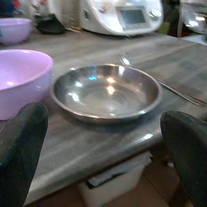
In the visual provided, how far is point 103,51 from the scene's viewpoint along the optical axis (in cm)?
47.1

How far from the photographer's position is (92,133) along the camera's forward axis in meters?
0.210

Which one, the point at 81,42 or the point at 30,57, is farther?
the point at 81,42

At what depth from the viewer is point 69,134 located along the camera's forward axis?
20.6 centimetres

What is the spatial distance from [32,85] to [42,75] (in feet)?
0.055

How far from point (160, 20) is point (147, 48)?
20.0 cm

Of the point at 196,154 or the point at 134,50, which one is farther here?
the point at 134,50

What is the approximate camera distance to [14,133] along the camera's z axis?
6.4 cm

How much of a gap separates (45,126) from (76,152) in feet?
0.326

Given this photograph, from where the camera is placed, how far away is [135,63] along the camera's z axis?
402mm

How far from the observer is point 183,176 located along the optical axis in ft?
0.273

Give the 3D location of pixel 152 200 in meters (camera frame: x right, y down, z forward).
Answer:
(0.237, 0.471, 0.856)

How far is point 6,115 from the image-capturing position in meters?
0.188

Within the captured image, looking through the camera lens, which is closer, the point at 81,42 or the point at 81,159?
the point at 81,159

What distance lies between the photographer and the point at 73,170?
6.58 inches

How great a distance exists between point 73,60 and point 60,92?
194 mm

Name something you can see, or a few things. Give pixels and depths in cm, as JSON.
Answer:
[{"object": "steel bowl", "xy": [105, 91], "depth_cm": 28.3}]

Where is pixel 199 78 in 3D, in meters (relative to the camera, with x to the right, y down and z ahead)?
(0.185, -0.048, 0.349)
